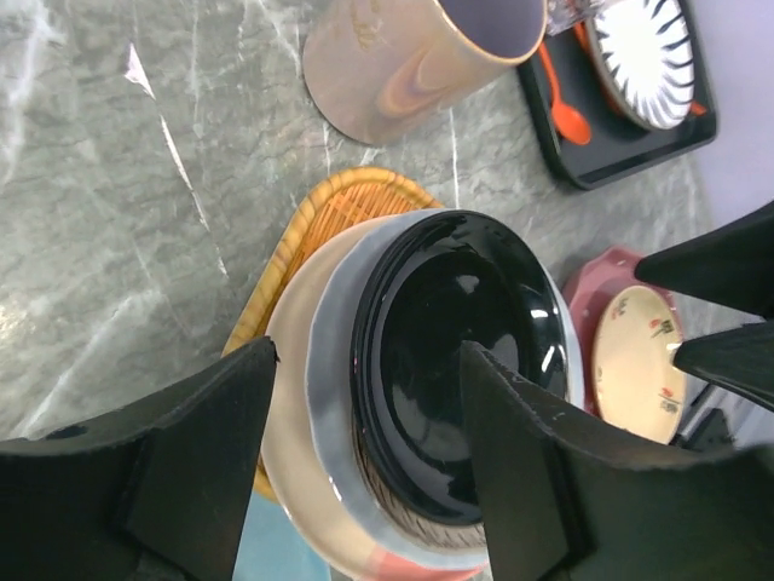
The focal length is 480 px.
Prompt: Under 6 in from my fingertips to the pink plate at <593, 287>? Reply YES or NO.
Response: NO.

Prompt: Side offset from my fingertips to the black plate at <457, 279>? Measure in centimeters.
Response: 4.2 cm to the right.

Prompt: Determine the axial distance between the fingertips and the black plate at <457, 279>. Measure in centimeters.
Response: About 7.8 cm.

